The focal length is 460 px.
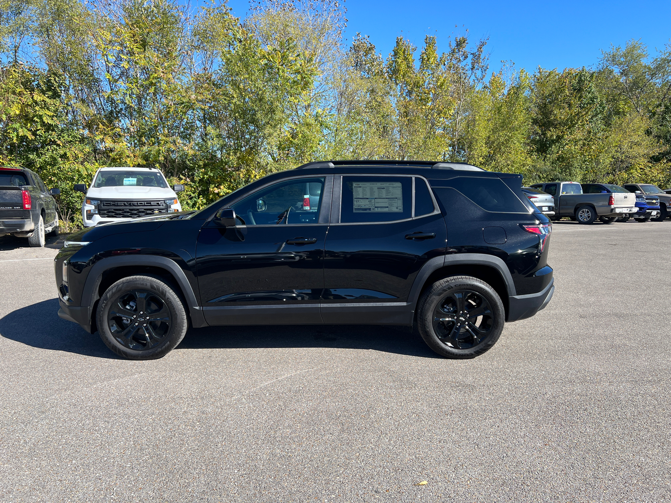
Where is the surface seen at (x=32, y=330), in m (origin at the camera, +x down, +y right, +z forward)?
(0.84, -3.22, 4.88)

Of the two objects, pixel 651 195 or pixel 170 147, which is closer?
pixel 170 147

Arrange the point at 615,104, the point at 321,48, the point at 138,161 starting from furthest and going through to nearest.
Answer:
the point at 615,104
the point at 321,48
the point at 138,161

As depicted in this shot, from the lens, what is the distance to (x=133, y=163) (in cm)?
1475

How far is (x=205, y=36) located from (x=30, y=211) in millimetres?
9273

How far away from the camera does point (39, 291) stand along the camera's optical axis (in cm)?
670

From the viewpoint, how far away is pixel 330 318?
416 centimetres

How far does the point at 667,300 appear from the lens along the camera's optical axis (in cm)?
624

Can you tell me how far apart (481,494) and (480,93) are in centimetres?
3001

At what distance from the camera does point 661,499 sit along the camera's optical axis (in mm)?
2279

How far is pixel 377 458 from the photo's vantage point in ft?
8.70

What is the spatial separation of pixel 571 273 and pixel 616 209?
533 inches

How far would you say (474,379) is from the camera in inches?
147

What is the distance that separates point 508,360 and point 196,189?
13.5 meters

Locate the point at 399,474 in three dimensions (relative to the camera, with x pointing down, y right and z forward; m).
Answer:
(1.21, 0.35, 2.51)

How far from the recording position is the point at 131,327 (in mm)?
4109

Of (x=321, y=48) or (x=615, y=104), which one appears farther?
(x=615, y=104)

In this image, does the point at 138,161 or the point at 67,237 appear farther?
the point at 138,161

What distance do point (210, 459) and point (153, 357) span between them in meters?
1.76

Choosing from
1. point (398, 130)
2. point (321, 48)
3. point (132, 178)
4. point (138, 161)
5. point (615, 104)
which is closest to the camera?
point (132, 178)

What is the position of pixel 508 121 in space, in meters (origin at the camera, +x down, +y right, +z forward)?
(-8.29, 10.99, 29.28)

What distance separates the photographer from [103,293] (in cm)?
423

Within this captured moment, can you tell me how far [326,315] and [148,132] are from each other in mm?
13213
